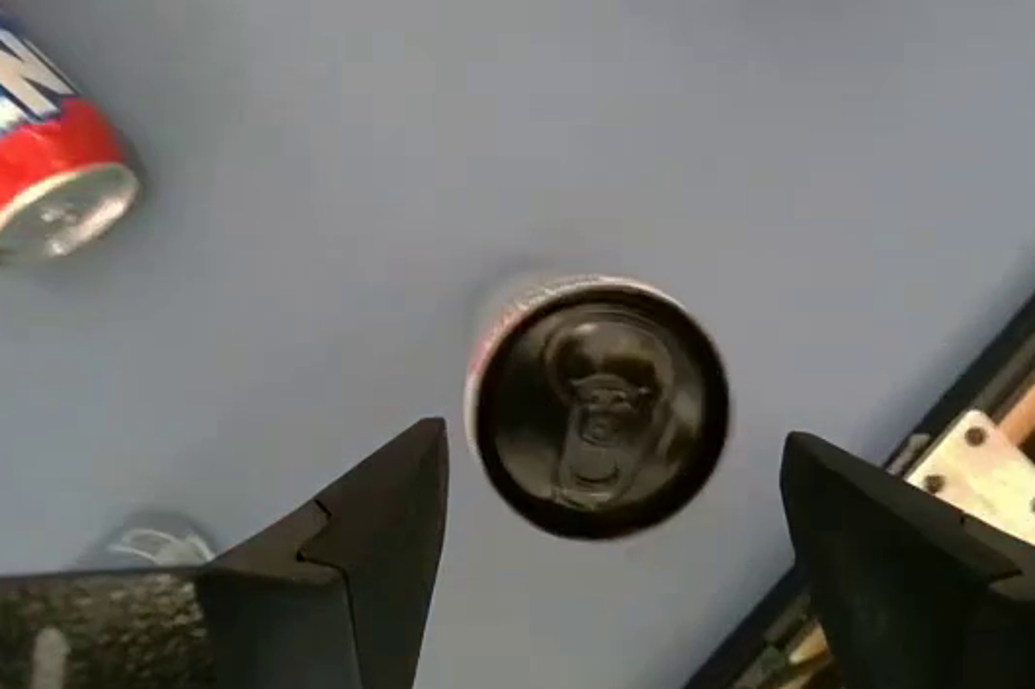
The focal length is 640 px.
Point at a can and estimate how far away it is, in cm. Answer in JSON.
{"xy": [38, 182], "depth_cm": 19.5}
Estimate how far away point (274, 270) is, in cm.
25.4
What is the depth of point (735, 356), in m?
0.28
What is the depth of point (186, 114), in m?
0.24
